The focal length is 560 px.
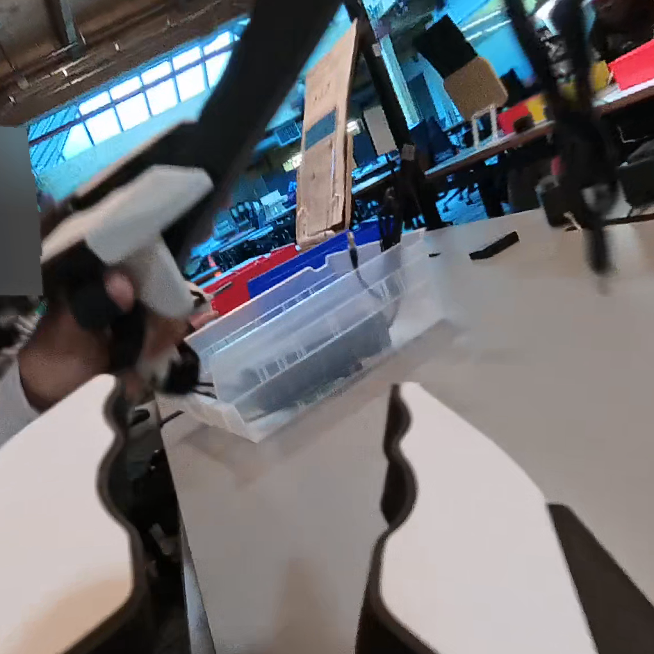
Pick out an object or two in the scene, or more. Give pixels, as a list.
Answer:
- clear plastic bin [315,345]

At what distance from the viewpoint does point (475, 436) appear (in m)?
0.110

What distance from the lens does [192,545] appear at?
0.401 m

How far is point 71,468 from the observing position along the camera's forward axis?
8.8 centimetres

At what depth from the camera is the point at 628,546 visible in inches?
9.71

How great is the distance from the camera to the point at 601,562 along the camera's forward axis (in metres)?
0.082

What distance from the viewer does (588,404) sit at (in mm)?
369

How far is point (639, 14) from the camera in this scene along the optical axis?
2773 millimetres

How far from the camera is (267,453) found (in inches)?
20.14
